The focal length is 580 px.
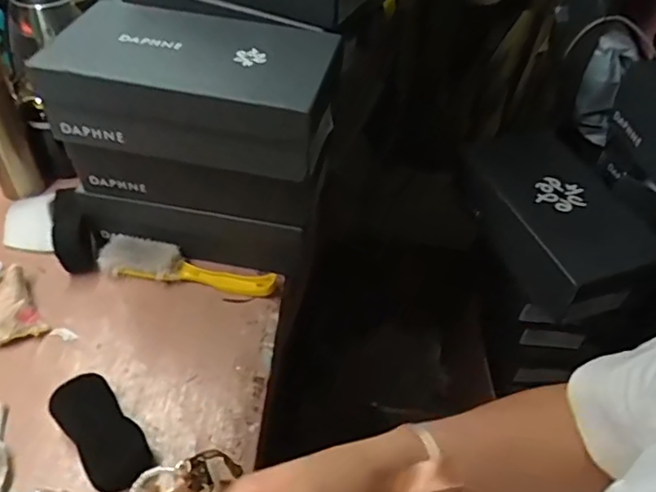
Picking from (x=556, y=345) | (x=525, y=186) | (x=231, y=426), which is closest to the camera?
(x=231, y=426)

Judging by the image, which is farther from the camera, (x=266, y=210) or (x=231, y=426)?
(x=266, y=210)

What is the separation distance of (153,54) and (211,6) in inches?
5.74

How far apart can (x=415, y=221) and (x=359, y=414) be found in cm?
34.1

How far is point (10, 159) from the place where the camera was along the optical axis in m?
0.81

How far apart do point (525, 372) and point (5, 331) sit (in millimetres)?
816

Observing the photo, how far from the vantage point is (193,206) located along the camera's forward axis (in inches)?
27.82

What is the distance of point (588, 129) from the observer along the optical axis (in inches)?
40.65

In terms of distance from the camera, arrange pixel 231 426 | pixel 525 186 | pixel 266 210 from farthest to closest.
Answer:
pixel 525 186 > pixel 266 210 > pixel 231 426

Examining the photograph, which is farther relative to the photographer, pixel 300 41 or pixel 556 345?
pixel 556 345

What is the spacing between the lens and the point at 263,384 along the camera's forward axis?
2.165ft

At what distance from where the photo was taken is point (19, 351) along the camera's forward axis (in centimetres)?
67.8

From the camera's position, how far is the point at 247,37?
0.63m

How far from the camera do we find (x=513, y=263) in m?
0.84

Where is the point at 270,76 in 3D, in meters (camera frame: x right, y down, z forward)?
(-0.058, -0.171, 0.580)

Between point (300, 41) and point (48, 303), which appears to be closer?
point (300, 41)

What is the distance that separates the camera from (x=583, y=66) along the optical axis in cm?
96.6

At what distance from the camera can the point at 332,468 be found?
0.32m

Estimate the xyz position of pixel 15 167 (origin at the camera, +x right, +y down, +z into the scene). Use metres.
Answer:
(-0.446, -0.112, 0.819)

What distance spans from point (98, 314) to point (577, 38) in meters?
0.85

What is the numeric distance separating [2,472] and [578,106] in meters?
0.99

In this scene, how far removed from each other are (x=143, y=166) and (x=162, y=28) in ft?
0.51

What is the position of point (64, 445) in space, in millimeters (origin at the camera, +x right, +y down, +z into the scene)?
(-273, 207, 599)
